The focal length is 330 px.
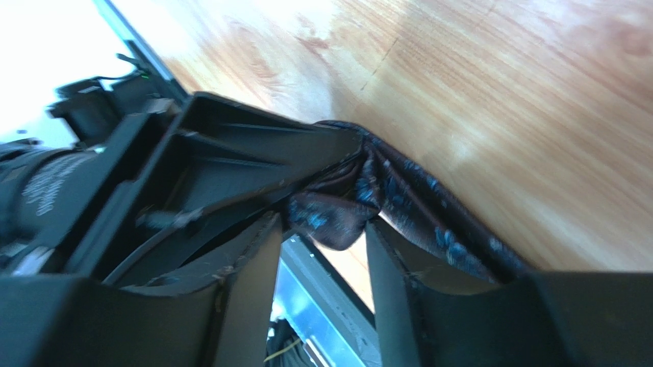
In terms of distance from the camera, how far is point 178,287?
67 millimetres

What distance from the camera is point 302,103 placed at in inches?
7.46

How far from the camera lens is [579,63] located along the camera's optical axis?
75 mm

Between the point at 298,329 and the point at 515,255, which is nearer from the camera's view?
the point at 515,255

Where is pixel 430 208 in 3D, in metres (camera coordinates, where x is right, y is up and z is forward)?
(0.045, -0.011, 0.135)

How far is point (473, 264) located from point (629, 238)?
1.92 inches

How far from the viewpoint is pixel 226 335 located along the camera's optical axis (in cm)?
6.9

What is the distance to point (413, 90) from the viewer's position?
119 millimetres

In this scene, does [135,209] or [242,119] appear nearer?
[135,209]

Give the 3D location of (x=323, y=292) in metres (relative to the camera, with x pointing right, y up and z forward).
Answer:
(0.002, -0.123, 0.367)

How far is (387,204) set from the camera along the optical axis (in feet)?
0.492

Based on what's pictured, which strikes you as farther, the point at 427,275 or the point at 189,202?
the point at 189,202

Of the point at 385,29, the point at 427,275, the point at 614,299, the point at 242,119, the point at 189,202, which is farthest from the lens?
the point at 242,119

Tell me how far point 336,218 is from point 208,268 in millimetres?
66

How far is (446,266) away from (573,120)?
4.9 cm

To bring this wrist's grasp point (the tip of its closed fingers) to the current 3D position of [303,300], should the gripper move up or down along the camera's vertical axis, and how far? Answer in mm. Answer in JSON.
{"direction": "down", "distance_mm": 156}

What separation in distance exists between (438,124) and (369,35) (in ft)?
0.137

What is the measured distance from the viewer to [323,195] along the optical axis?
0.455ft

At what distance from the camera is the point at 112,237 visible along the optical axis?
0.113 metres

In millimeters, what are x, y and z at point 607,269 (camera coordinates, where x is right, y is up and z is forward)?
(83, -25, 95)

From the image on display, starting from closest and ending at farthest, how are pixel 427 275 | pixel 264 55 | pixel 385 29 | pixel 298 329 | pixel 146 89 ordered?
pixel 427 275 → pixel 385 29 → pixel 264 55 → pixel 146 89 → pixel 298 329

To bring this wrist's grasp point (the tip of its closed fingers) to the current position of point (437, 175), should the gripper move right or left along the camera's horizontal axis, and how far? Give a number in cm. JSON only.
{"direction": "right", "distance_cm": 4.7}

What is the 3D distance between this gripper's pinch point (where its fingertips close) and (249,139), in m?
0.050

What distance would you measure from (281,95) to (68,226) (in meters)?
0.131

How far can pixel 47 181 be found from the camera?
13.7cm

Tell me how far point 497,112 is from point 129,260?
128 millimetres

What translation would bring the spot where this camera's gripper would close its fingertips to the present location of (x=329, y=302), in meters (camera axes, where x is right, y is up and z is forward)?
(0.009, -0.116, 0.215)
